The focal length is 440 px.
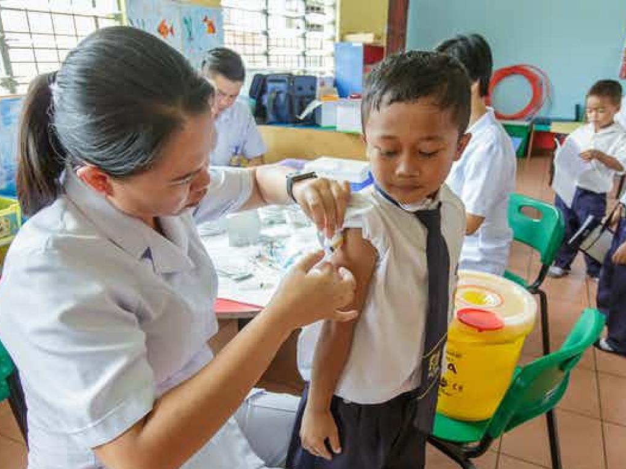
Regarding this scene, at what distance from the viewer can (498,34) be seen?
6955 mm

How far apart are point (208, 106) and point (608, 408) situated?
7.24 ft

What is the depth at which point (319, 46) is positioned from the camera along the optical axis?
5.78 m

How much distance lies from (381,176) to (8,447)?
1885 millimetres

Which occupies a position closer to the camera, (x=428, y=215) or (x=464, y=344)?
(x=428, y=215)

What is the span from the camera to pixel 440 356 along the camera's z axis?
984 mm

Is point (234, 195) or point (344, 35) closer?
point (234, 195)

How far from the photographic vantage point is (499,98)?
717 cm

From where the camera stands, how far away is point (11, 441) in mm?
1843

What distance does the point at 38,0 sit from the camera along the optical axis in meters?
2.56

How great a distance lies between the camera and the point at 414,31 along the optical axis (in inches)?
294

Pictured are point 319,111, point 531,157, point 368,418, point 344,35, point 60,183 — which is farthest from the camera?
point 531,157

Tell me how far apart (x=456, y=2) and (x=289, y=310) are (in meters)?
7.83

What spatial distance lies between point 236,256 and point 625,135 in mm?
2832

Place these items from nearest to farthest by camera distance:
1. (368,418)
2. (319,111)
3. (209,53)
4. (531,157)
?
(368,418) < (209,53) < (319,111) < (531,157)

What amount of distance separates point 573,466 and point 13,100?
10.0 feet

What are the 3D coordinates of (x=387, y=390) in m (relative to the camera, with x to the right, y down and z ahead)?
(0.15, 0.32, 0.90)

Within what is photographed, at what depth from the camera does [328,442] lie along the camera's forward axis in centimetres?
93

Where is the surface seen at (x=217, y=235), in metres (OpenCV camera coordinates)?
(-0.38, 0.00, 1.79)

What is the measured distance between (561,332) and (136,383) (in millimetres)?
2590

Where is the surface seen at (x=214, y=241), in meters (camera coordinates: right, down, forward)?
(-0.38, 0.03, 1.73)

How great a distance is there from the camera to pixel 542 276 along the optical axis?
2024mm

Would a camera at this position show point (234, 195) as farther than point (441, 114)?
Yes
